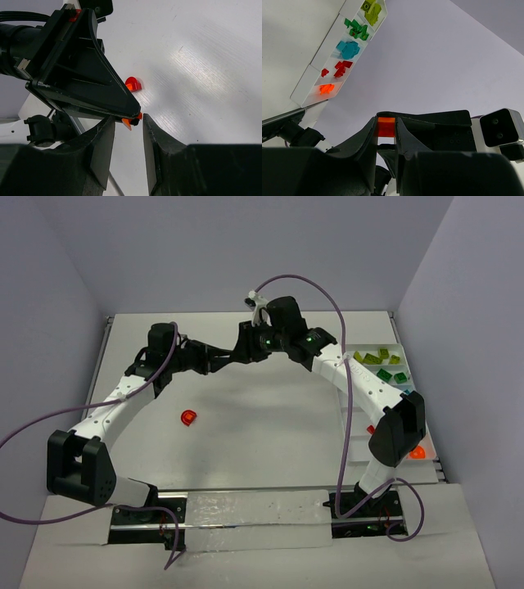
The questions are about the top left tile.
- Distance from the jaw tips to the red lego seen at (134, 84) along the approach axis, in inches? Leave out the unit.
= 8.6
